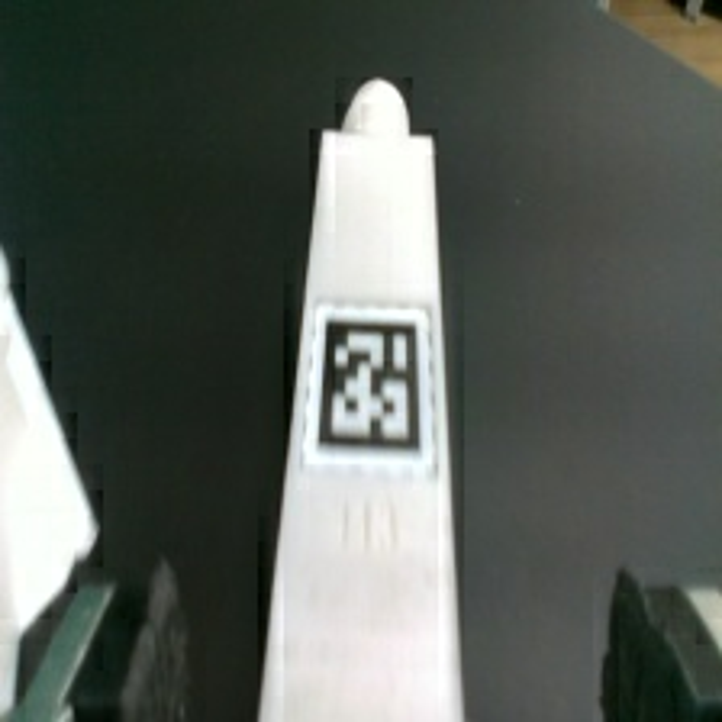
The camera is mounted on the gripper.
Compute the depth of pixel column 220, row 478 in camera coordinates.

approximately 5.2 inches

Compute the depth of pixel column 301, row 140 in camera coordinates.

approximately 7.7 inches

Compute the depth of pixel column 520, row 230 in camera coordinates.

approximately 6.8 inches

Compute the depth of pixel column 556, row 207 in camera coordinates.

approximately 7.0 inches

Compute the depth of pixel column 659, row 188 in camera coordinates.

approximately 7.2 inches

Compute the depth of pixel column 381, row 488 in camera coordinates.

approximately 3.7 inches

